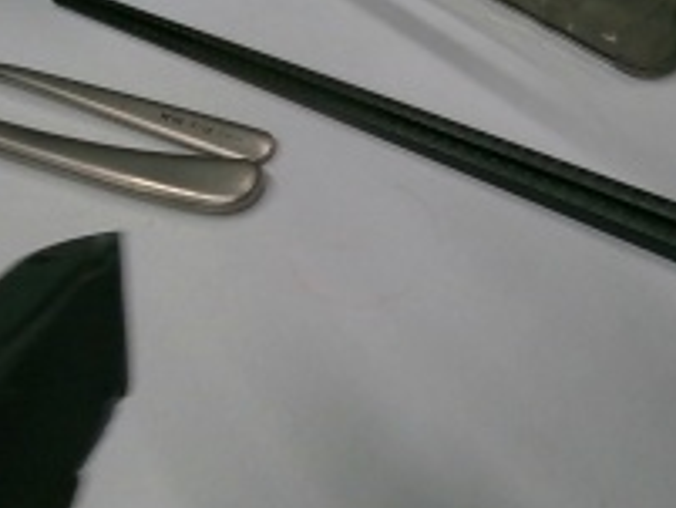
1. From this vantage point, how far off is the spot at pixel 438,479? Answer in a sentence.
The depth of the spot at pixel 438,479 is 14.9 centimeters.
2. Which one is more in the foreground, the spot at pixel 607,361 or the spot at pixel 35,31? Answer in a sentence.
Of the two, the spot at pixel 607,361 and the spot at pixel 35,31, the one nearest the camera is the spot at pixel 607,361.
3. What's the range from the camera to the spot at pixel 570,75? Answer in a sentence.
The camera is separated from the spot at pixel 570,75 by 20.6 centimeters.
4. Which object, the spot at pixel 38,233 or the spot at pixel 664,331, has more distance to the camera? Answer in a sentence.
For the spot at pixel 38,233 versus the spot at pixel 664,331, the deeper object is the spot at pixel 38,233.
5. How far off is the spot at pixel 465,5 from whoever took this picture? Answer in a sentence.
In camera coordinates, the spot at pixel 465,5 has a depth of 23.2 centimeters.
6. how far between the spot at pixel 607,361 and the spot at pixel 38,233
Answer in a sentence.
The estimated distance from the spot at pixel 38,233 to the spot at pixel 607,361 is 15.4 centimeters.
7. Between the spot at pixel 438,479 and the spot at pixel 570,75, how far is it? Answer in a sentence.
In the real scene, the spot at pixel 570,75 and the spot at pixel 438,479 are separated by 12.1 centimeters, point to point.
